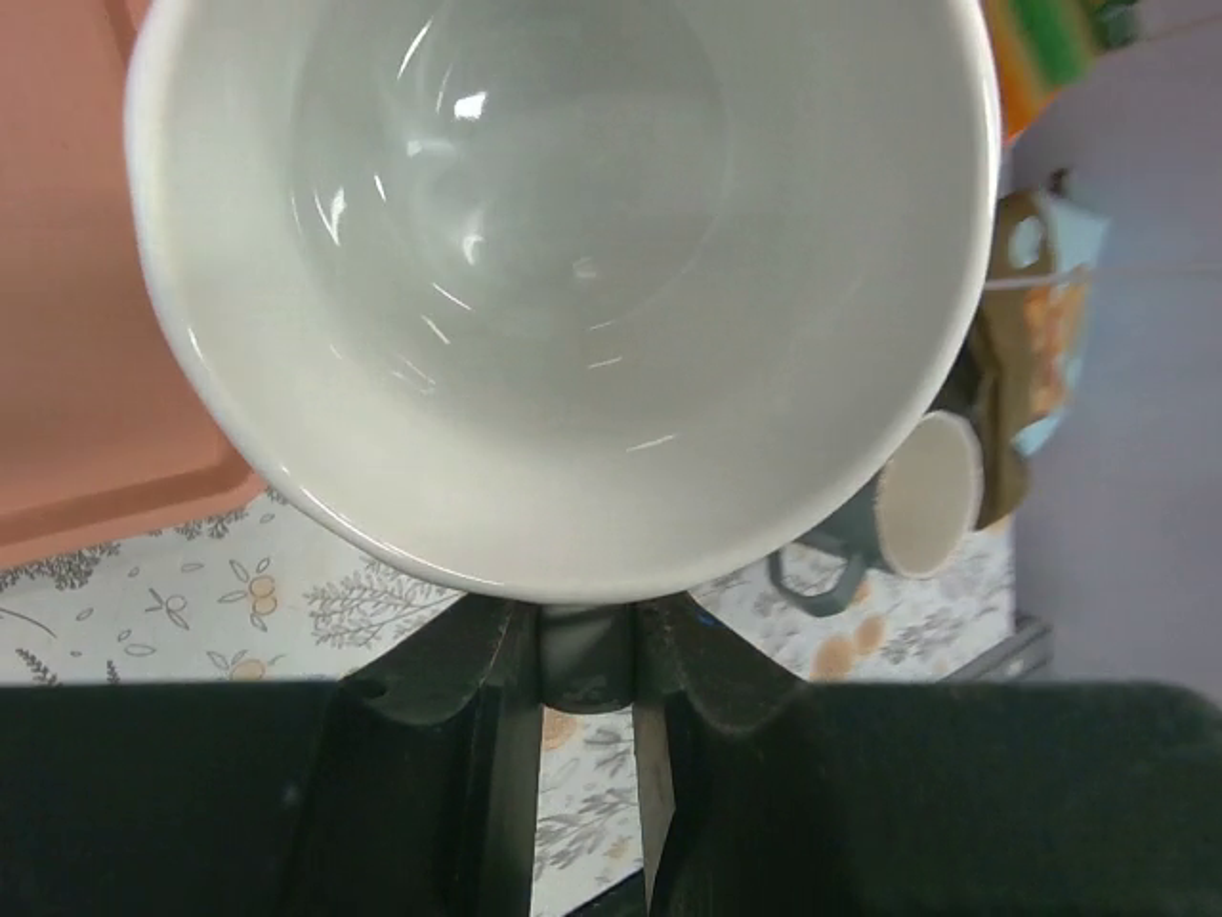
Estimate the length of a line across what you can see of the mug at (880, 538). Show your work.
Real span ≈ 12.3 cm
Opposite edges: (805, 608), (980, 448)
Span in the image = √((980 − 805)² + (608 − 448)²) = 237 px
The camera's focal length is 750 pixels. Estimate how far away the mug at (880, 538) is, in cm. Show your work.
Distance from the camera = focal length × real span / span in the image = 750 × 12.3 / 237 = 38.9 cm
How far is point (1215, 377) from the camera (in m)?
0.517
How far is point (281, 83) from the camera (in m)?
0.085
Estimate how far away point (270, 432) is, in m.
0.083
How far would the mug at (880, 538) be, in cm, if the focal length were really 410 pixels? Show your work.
Distance from the camera = focal length × real span / span in the image = 410 × 12.3 / 237 = 21.3 cm
